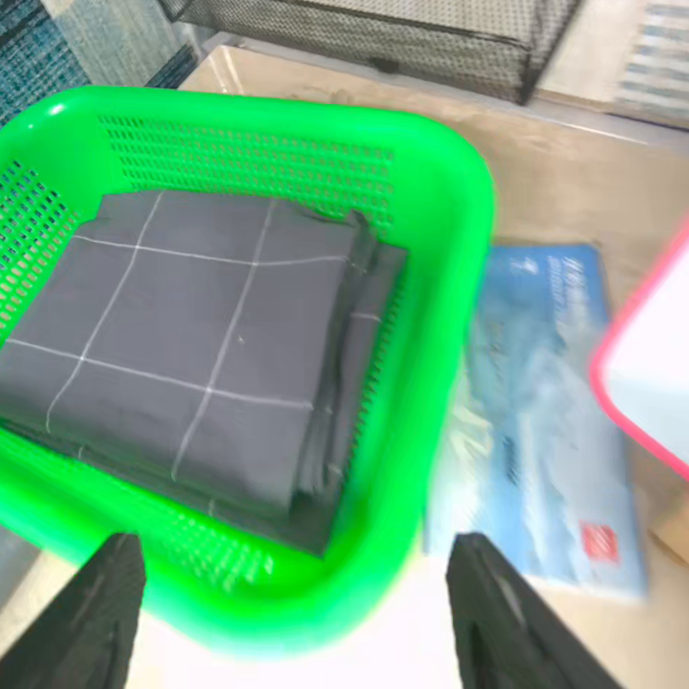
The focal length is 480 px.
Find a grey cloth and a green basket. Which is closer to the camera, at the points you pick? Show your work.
Grey cloth: at (181, 363), depth: about 32.9 cm
Green basket: at (253, 596), depth: about 19.6 cm
Compare the depths: 19.6 < 32.9
Closer: green basket
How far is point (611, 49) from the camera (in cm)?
36.8
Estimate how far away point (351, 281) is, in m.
0.316
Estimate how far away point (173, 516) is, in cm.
26.3
